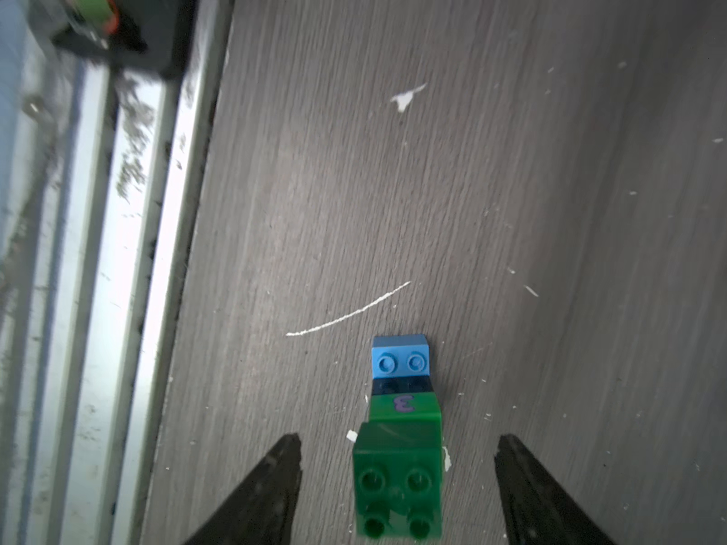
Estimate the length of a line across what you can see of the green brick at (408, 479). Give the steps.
Real size ≈ 3.1 cm
Edges: (354, 479), (440, 479)
Size in the image = 440 − 354 = 86 px
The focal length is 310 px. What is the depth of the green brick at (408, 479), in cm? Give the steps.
Distance = focal length × real size / size in the image = 310 × 3.1 / 86 = 11.2 cm
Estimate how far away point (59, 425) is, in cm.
18.2
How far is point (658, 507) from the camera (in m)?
0.204
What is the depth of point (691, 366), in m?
0.194
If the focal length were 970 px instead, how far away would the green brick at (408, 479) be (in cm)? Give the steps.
Distance = focal length × real size / size in the image = 970 × 3.1 / 86 = 35.0 cm
